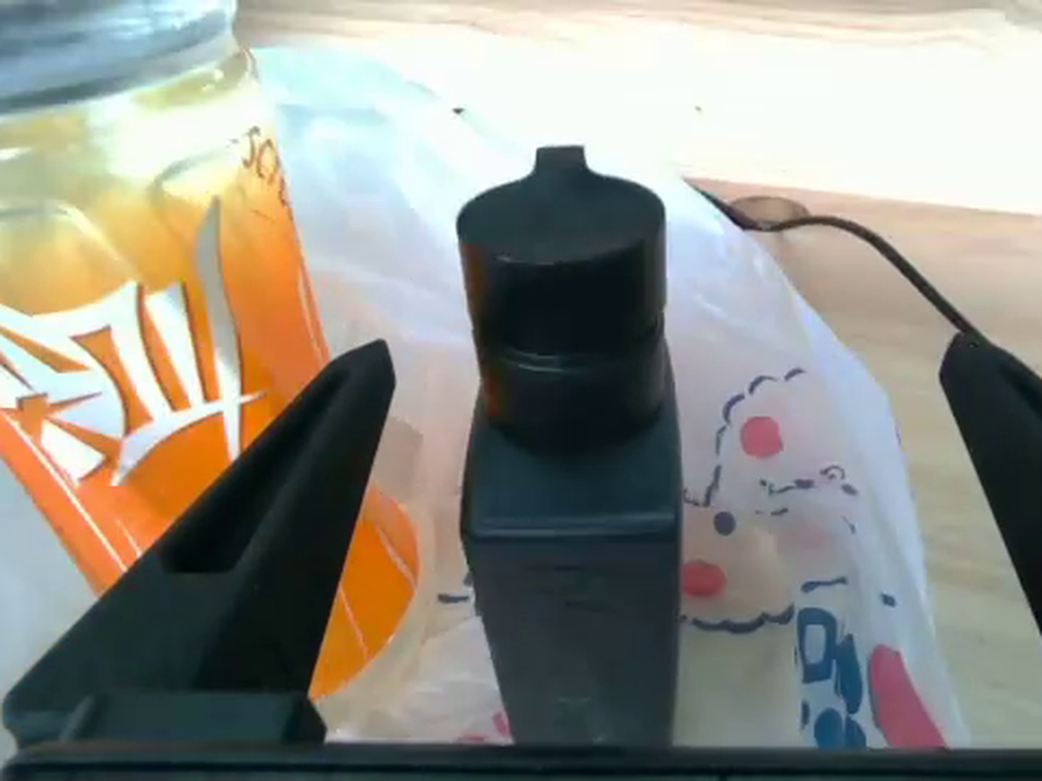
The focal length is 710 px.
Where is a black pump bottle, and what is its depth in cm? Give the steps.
Pixel: (572, 467)
Opposite edges: (469, 447), (677, 446)
Apparent span = sqrt((677 - 469)^2 + (447 - 446)^2) = 208 px
Real span: about 3.5 cm
Depth = focal length * real span / apparent span = 710 * 3.5 / 208 = 11.9 cm
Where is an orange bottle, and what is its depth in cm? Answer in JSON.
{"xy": [129, 339], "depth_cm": 10.9}
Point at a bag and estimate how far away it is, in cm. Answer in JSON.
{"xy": [769, 430], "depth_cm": 16.8}
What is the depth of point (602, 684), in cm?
13.3
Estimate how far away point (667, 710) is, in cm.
14.1
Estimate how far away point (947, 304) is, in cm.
33.6
